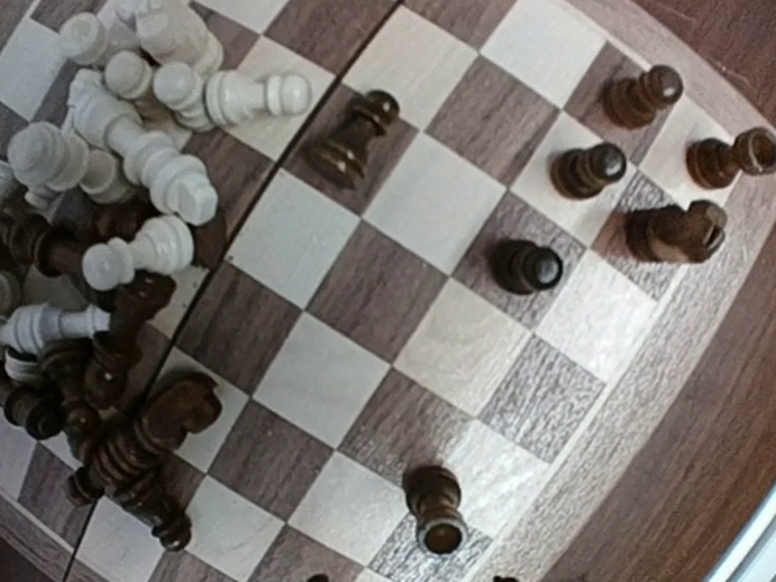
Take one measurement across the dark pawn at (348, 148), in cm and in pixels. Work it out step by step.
Real span ≈ 2.8 cm
Edges: (323, 176), (394, 100)
Span in the image = √((394 − 323)² + (176 − 100)²) = 104 px
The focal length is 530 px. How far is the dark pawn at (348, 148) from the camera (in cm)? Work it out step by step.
Distance = focal length × real span ÷ span in the image = 530 × 2.8 ÷ 104 = 14.3 cm
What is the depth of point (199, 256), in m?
0.131
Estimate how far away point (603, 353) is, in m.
0.154
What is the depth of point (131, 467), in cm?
13.6
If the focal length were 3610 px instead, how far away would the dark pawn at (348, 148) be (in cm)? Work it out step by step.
Distance = focal length × real span ÷ span in the image = 3610 × 2.8 ÷ 104 = 97.2 cm
